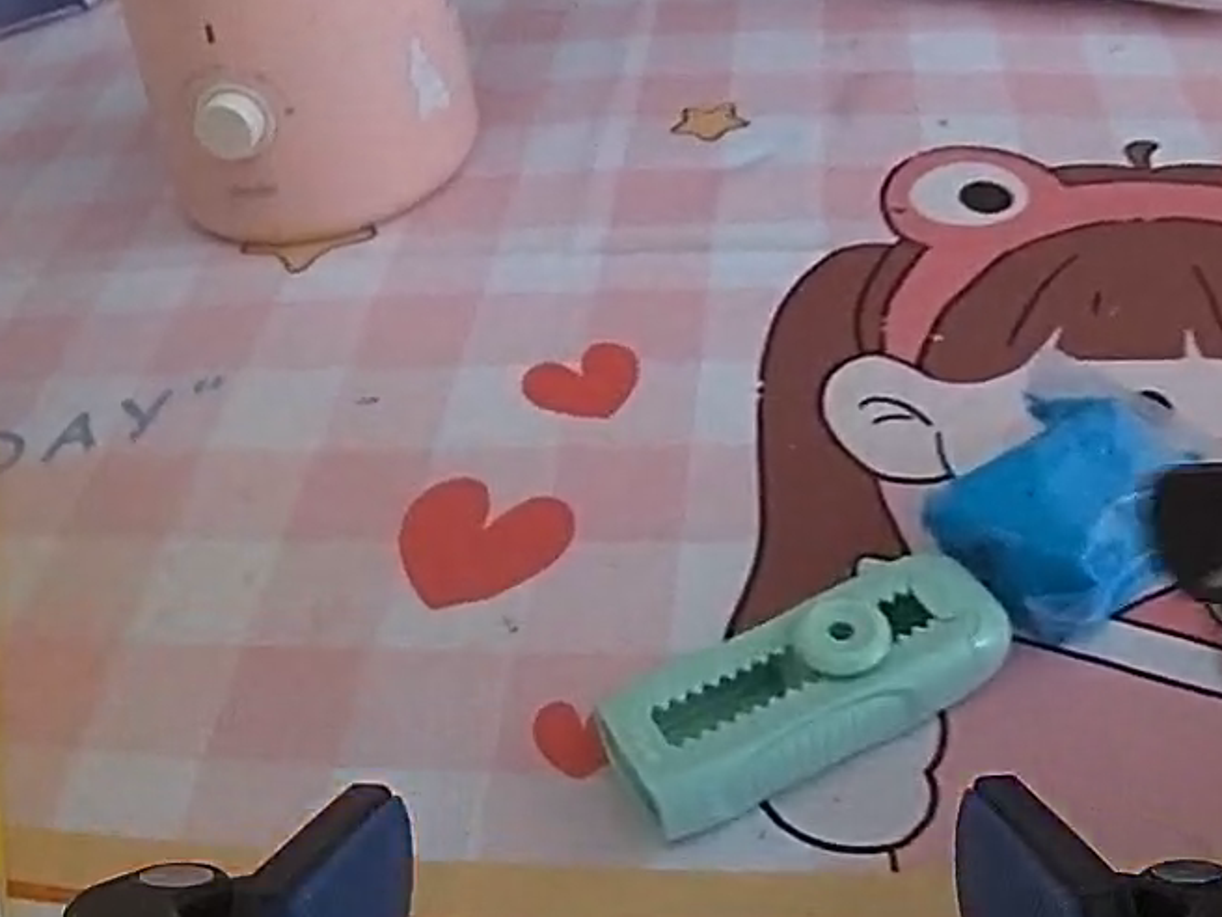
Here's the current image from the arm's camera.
<question>Would a leftward swipe starting at the blue wrapped packet at column 1038, row 535, as seen by the camera, head toward the mint-green crocodile-shaped clip?</question>
<answer>Yes.</answer>
<question>If a vertical line is drawn on the image halfway between the blue wrapped packet at column 1038, row 535 and the mint-green crocodile-shaped clip, is the mint-green crocodile-shaped clip to its right or left?</question>
<answer>Left.</answer>
